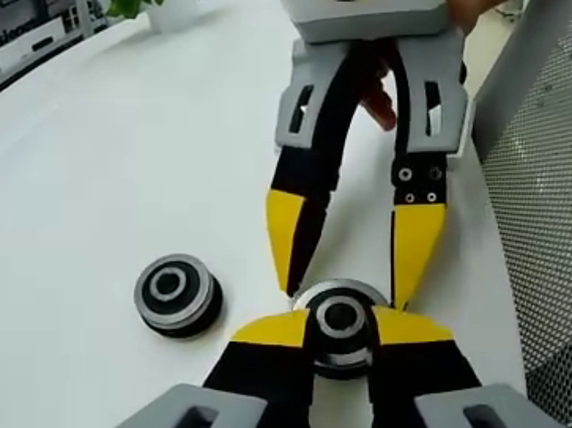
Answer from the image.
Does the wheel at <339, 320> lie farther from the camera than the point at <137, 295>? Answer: no
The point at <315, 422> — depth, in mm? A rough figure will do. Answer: From where the picture was taken, the point at <315, 422> is about 117 mm away.
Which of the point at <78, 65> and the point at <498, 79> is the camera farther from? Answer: Given the point at <78, 65> and the point at <498, 79>, the farther one from the lens is the point at <78, 65>.
